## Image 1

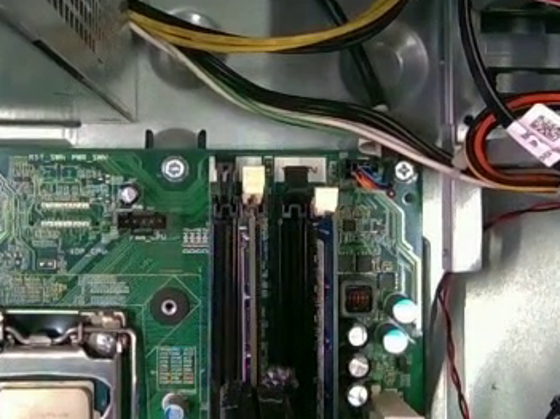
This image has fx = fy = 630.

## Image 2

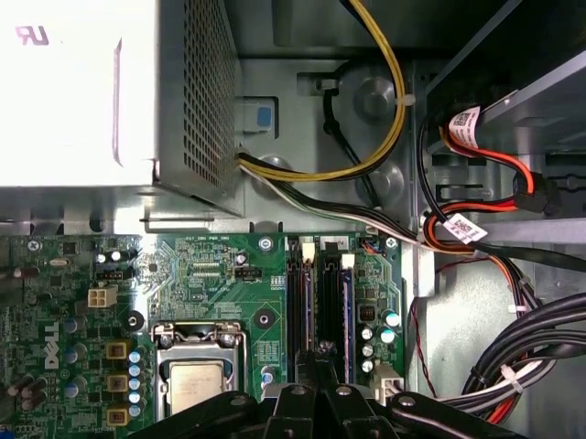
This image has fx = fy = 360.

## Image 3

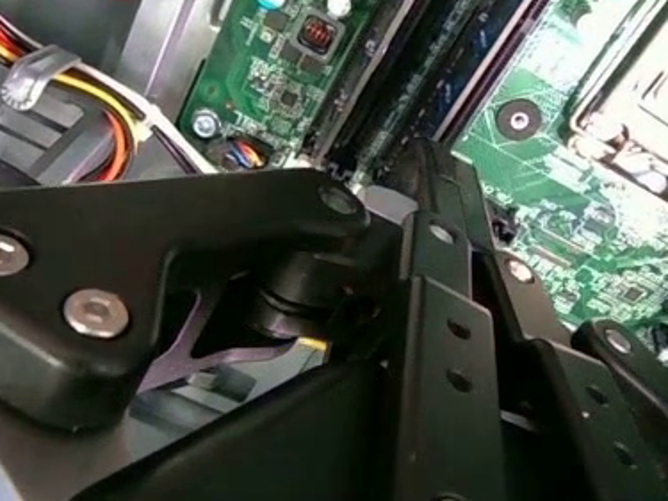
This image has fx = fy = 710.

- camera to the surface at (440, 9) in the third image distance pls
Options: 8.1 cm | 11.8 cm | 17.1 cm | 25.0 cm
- 17.1 cm
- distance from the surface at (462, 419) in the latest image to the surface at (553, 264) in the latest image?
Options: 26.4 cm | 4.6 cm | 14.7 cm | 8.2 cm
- 14.7 cm
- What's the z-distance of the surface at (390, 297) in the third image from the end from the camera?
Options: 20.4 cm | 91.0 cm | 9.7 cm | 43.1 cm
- 20.4 cm
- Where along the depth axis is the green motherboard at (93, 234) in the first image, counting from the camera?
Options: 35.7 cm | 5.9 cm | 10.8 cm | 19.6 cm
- 19.6 cm
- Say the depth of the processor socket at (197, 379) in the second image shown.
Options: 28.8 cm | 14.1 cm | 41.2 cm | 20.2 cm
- 20.2 cm
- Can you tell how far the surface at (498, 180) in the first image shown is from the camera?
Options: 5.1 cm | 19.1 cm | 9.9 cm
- 19.1 cm
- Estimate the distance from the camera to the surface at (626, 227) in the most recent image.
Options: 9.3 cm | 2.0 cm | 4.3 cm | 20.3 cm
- 20.3 cm
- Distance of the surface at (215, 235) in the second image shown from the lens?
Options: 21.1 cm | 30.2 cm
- 21.1 cm
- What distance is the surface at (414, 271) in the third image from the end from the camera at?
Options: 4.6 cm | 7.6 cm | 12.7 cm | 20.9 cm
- 20.9 cm
